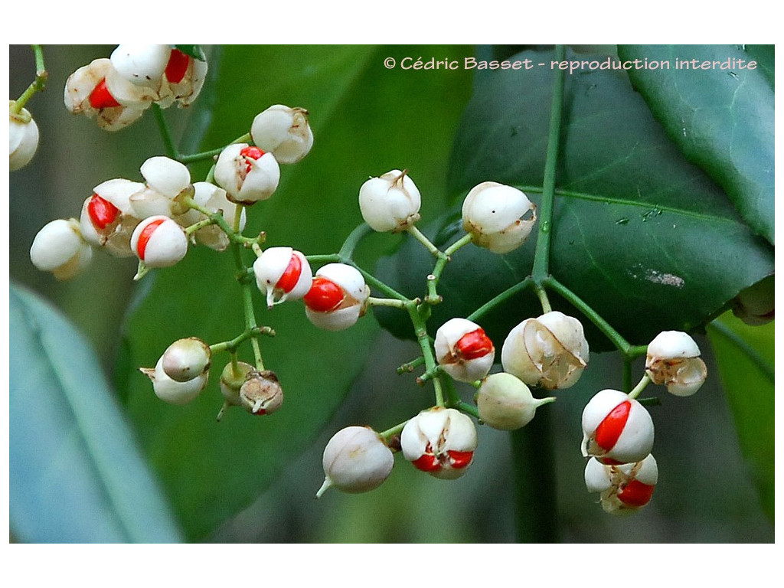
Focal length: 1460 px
Prompt: Range to the white fruit with red seed @ (159,241)?
Response: 199 mm

Prompt: What depth would a depth sensor at the camera report for the white seed capsule @ (547,351)?
Response: 201 mm

Prompt: How far apart, point to point, are the white seed capsule @ (547,351) and the white fruit with red seed @ (159,241)?
Response: 55 mm

Prompt: What's the range from the camera to the red seed @ (612,426)?
Response: 197 mm

Prompt: Along the viewing direction, how far away is the green leaf @ (302,222)?
Response: 261 mm

Prompt: What's the range from the camera to the surface at (622,282)?
Response: 222 mm

Prompt: Find the depth of the surface at (459,55).
Response: 245 mm

